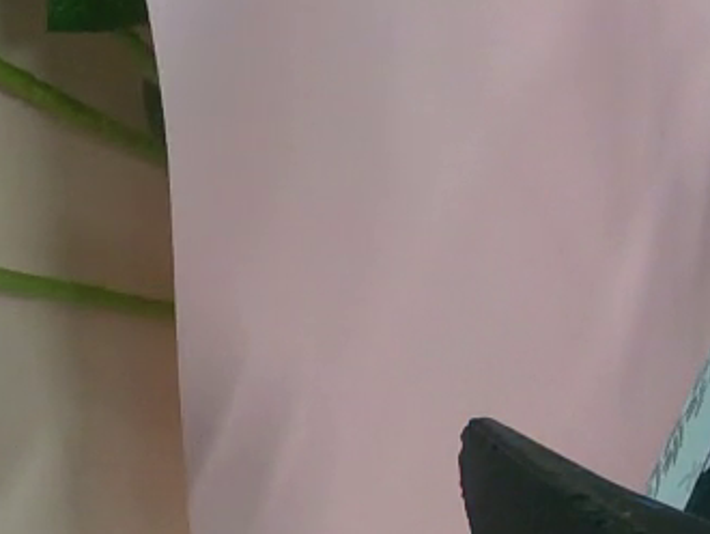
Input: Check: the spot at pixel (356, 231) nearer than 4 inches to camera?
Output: no
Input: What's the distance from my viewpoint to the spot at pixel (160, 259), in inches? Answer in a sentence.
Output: The camera's distance to the spot at pixel (160, 259) comes out to 8 inches.
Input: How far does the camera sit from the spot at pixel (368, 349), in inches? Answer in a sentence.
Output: Along the camera's viewing axis, the spot at pixel (368, 349) is 10 inches out.
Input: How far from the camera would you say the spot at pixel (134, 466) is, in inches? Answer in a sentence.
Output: From where the picture was taken, the spot at pixel (134, 466) is about 8 inches away.
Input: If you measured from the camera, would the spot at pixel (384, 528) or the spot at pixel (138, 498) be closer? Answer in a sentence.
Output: For the spot at pixel (384, 528) versus the spot at pixel (138, 498), closer to the camera is the spot at pixel (138, 498).
